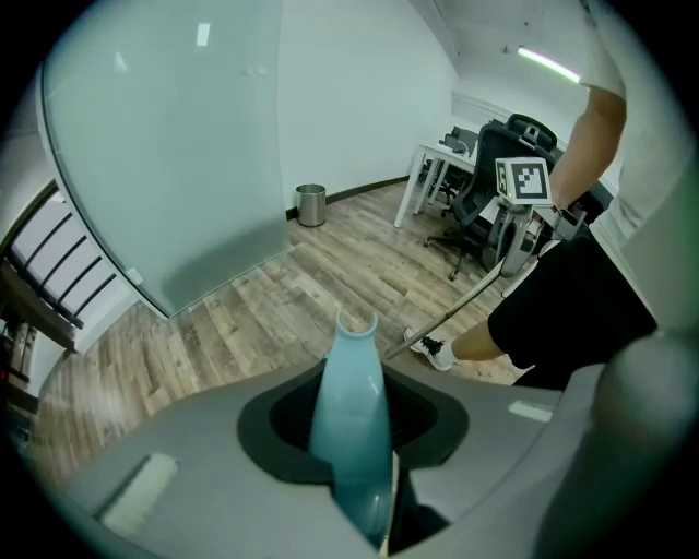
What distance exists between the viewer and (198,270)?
67.8 cm

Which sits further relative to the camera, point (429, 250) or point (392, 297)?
point (429, 250)

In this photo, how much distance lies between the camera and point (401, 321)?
0.853 m

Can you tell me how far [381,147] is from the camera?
164.1cm

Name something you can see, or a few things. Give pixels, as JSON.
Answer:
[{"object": "teal dustpan handle", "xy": [350, 420]}]

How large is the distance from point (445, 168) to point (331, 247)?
1937 millimetres

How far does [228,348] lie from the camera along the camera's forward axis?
0.633m

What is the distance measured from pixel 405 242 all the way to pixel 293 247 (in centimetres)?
90.8

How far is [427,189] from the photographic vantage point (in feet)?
5.047

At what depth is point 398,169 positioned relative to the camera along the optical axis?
7.136ft

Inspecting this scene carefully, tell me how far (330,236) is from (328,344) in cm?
83.8

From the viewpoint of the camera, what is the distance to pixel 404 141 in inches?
72.70

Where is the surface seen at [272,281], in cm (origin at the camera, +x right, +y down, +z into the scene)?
(-45.8, 1.1, 91.7)

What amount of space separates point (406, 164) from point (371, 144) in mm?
1093

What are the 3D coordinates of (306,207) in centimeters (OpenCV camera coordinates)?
(-34.1, -55.7, 119.9)

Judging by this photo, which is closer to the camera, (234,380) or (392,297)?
(234,380)

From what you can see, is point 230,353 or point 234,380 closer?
point 234,380

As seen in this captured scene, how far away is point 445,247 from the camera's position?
140.0 cm
